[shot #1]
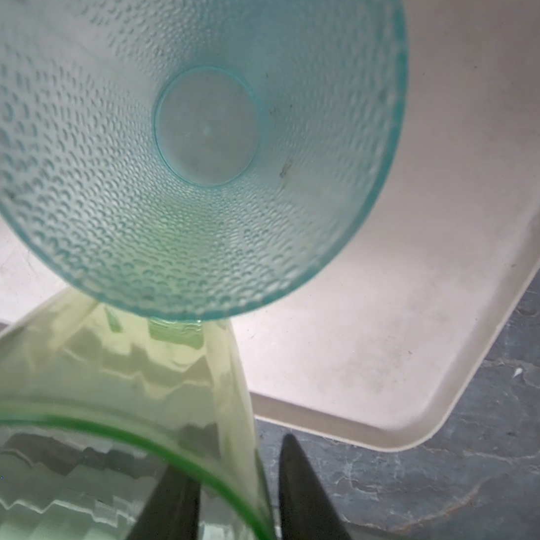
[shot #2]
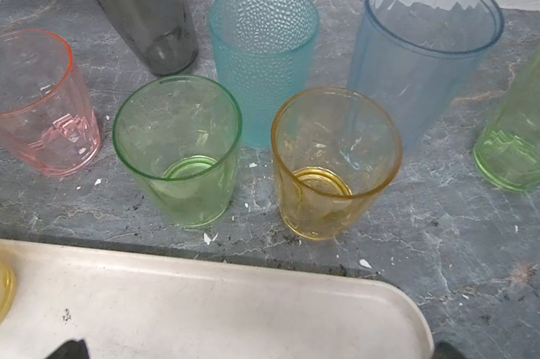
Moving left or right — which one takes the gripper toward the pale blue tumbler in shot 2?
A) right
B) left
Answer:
A
